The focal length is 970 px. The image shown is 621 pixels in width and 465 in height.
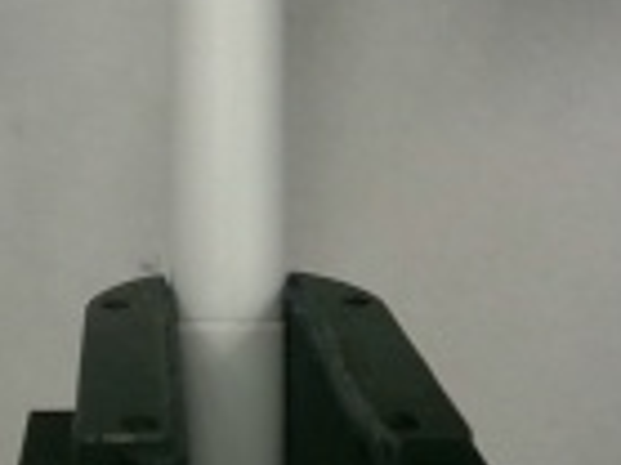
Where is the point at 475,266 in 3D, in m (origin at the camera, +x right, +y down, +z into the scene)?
(0.028, 0.006, 0.180)

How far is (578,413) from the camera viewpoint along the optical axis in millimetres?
171

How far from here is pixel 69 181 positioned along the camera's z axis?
0.164 m

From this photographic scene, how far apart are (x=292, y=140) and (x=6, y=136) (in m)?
0.052

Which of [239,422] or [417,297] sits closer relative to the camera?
[239,422]

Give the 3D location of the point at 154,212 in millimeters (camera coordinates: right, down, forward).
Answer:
(-27, -3, 166)

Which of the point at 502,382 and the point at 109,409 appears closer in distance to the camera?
the point at 109,409

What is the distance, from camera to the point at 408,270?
0.175 metres

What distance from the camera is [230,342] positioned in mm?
87

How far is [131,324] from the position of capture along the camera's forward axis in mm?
86

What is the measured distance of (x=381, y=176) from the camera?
18.3cm

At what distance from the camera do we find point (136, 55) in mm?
181

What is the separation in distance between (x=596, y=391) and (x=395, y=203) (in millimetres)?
47

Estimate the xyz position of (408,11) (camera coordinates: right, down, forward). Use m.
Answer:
(0.019, -0.044, 0.205)

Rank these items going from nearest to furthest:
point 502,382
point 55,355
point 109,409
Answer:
point 109,409 → point 55,355 → point 502,382

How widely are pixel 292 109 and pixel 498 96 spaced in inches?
1.69

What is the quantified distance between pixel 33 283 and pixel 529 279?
8.8cm

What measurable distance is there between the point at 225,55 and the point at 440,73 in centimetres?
12.0

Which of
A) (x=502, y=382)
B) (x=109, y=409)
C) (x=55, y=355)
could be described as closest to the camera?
(x=109, y=409)

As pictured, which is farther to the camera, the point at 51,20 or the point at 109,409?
the point at 51,20

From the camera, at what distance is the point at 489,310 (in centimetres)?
17.6

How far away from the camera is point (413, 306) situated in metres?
0.172

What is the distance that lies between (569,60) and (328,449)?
0.149 m
